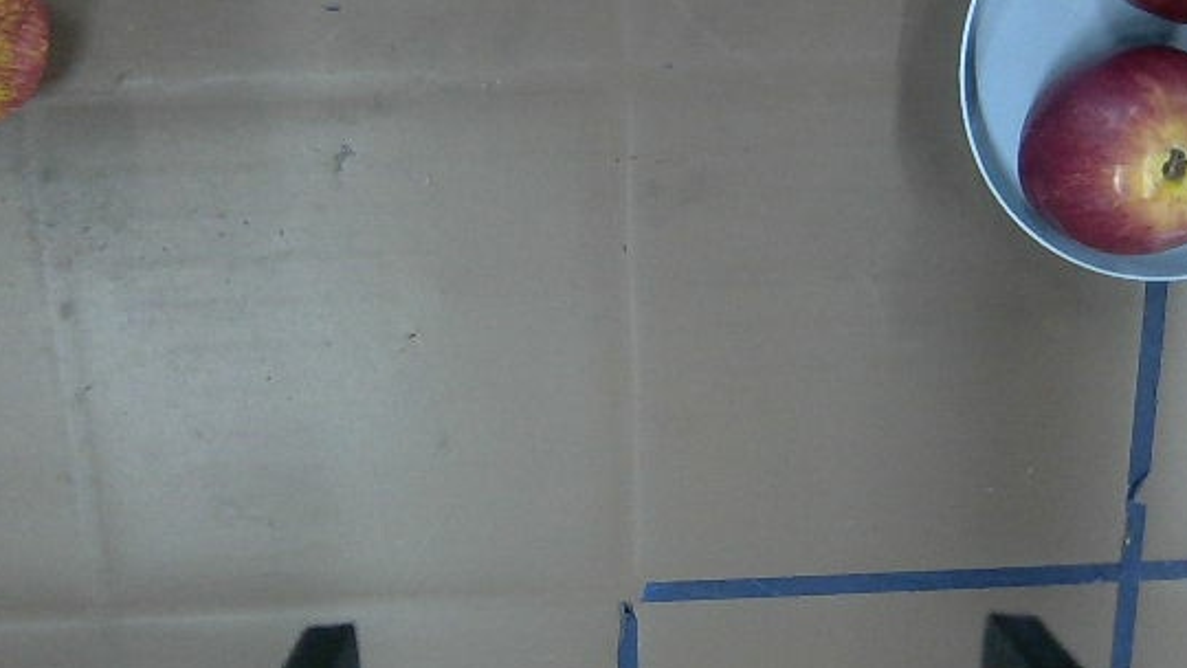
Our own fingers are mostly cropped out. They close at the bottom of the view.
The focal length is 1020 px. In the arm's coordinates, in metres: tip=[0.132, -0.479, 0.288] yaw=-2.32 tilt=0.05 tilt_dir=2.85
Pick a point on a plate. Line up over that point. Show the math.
Plate: at (1047, 14)
Spot straight below the gripper: (607, 314)
Offset right in the picture ~ 0.182 m
Offset up in the picture ~ 0.124 m
Picture right, in the arm's axes = (cos(yaw), sin(yaw)) = (cos(-2.32), sin(-2.32)) = (-0.681, -0.732)
Picture up, in the arm's axes = (-sin(yaw), cos(yaw)) = (0.732, -0.681)
Move = offset right * picture right + offset up * picture up = 0.182 * (-0.681, -0.732) + 0.124 * (0.732, -0.681) = (-0.033, -0.218) m
New position = tip + move = (0.132, -0.479) + (-0.033, -0.218) = (0.099, -0.697) m
Distance to move = sqrt((-0.033)**2 + (-0.218)**2) = 0.220 m
Already lined up (within 0.02 m)? 0.220 >= 0.02, so no
